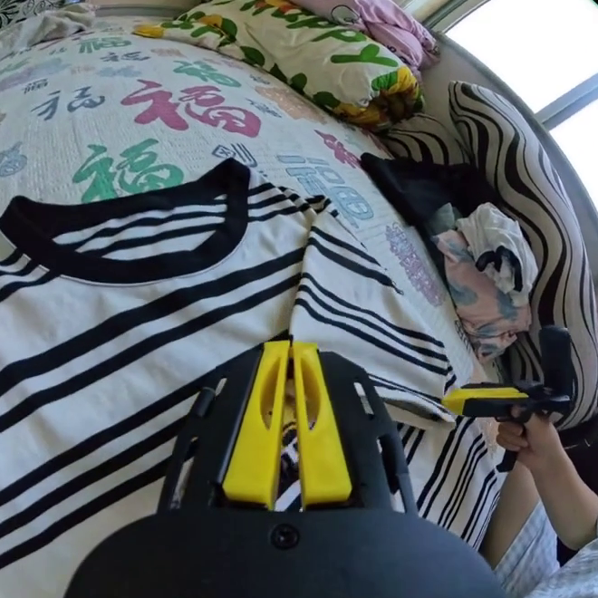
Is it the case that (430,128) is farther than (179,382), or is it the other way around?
(430,128)

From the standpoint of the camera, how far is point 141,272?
158 millimetres

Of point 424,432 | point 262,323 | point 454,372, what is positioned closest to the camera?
point 262,323

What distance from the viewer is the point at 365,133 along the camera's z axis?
71.2 centimetres

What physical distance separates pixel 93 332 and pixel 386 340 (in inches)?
10.00

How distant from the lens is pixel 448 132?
2.179ft

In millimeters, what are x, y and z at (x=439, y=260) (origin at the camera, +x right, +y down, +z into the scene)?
(284, -85, 469)

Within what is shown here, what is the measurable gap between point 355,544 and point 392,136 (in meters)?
0.97

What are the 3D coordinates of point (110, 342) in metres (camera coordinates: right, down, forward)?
(-0.116, 0.023, 0.129)

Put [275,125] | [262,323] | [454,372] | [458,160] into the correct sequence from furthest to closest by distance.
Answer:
[458,160], [275,125], [454,372], [262,323]

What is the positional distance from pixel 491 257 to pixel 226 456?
0.53m

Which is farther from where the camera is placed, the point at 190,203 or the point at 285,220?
the point at 285,220

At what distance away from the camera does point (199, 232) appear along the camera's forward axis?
200 millimetres

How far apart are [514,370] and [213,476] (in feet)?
2.29

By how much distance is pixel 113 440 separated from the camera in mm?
106

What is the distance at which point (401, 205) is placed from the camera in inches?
18.49

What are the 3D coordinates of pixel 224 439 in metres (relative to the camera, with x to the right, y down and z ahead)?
(-0.023, 0.042, 0.067)

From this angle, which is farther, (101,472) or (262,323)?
(262,323)

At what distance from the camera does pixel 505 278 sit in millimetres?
396

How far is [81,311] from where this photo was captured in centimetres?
12.6

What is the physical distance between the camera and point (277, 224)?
25.5 centimetres

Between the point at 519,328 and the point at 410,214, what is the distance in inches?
13.46

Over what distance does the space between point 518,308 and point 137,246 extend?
0.63 metres
